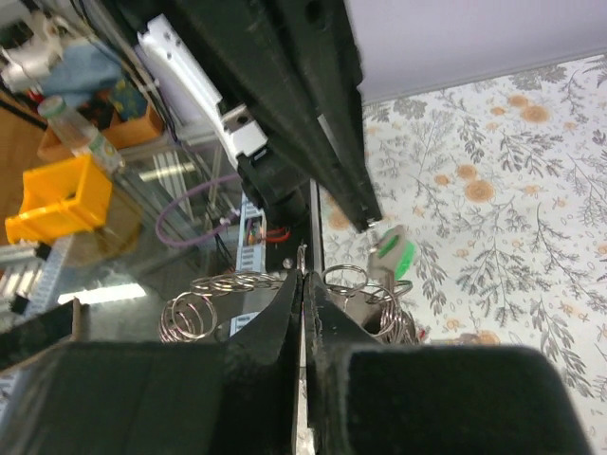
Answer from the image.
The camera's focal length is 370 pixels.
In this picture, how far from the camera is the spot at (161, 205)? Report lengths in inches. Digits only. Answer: 26.6
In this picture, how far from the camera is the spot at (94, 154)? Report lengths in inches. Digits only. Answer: 27.3
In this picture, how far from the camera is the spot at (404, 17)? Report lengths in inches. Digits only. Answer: 24.9
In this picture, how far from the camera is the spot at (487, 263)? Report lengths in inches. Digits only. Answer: 18.5
